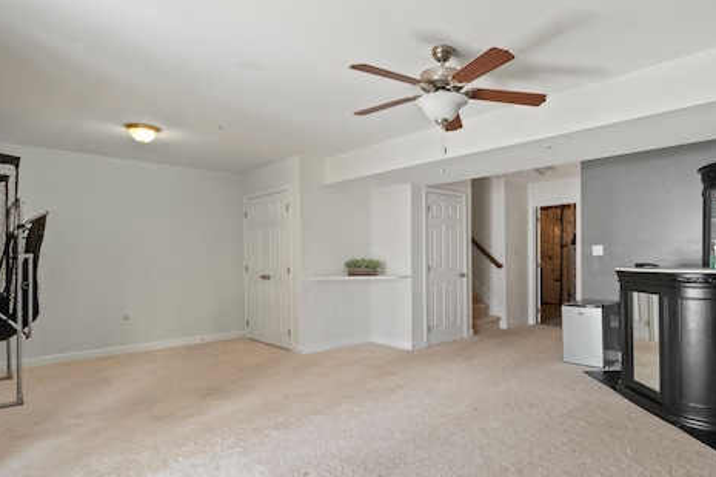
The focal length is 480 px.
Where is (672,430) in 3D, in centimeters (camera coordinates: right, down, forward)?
(205, 125, 289)

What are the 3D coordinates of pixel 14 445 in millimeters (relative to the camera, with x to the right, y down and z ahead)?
(-2139, 1310, 3173)

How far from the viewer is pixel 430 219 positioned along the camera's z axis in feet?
20.6

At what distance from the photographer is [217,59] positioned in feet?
10.5

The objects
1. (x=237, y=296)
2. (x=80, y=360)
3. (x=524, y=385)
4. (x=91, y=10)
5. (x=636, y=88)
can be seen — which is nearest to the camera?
(x=91, y=10)

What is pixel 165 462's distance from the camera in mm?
2800

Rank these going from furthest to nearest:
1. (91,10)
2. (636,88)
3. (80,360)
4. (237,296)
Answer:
(237,296) → (80,360) → (636,88) → (91,10)

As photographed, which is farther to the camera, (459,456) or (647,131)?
(647,131)

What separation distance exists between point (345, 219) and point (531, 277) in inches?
135

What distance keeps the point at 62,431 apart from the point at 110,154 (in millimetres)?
3542

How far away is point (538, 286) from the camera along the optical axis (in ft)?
25.1

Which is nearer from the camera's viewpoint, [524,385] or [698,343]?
[698,343]

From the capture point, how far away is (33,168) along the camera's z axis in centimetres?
565

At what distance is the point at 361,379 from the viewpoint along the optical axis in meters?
4.50

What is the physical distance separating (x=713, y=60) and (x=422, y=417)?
2996 millimetres

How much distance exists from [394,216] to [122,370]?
3.55 metres

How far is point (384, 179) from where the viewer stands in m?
5.86

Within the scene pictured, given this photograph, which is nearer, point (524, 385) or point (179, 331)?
point (524, 385)

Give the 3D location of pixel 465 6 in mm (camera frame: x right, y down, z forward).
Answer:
(562, -1184, 2484)

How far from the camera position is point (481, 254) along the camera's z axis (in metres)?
7.60

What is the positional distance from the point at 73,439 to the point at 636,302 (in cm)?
407

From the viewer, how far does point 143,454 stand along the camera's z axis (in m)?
2.93

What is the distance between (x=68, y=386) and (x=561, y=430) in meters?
4.28
